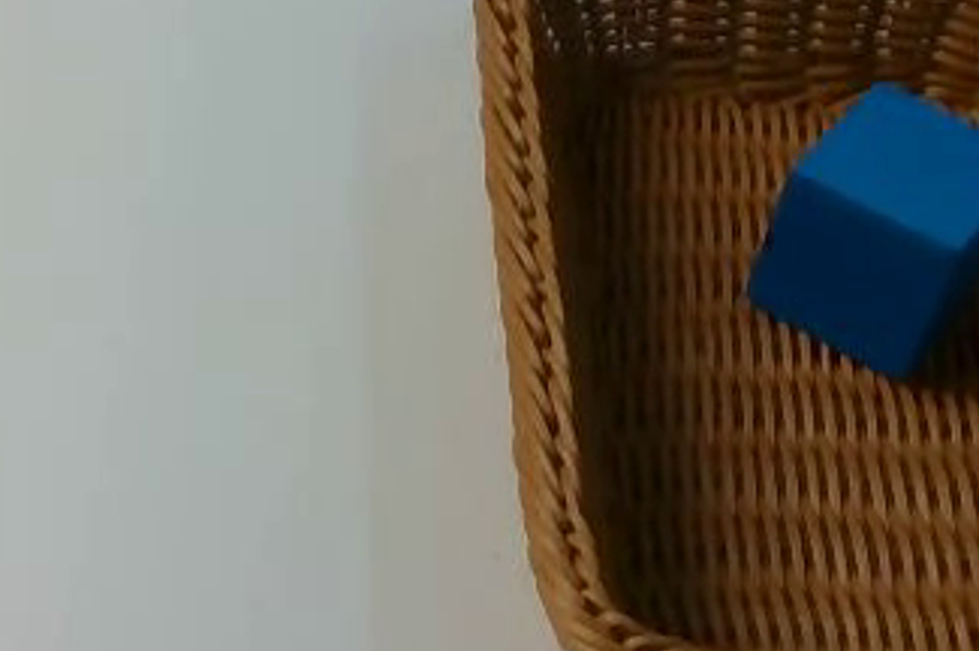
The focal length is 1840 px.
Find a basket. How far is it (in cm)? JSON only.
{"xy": [531, 342], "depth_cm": 45.2}
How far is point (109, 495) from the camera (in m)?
0.498
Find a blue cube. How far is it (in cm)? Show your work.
Position in the image: (893, 230)
Opposite edges: (827, 341), (943, 109)
Size in the image = √((943 − 827)² + (341 − 109)²) = 259 px
Actual size ≈ 7.0 cm
Distance = focal length × actual size ÷ size in the image = 1840 × 7.0 ÷ 259 = 49.7 cm
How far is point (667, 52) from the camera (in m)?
0.600
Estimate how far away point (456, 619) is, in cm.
47.5
